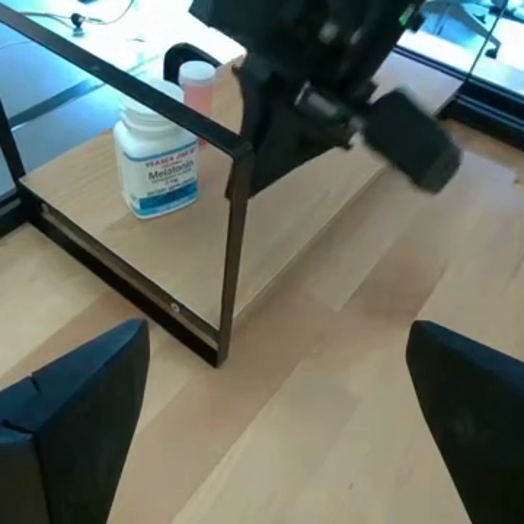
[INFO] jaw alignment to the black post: 11 millimeters to the left; 4 millimeters up
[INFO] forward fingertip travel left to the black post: 105 millimeters
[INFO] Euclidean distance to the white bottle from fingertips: 219 millimeters
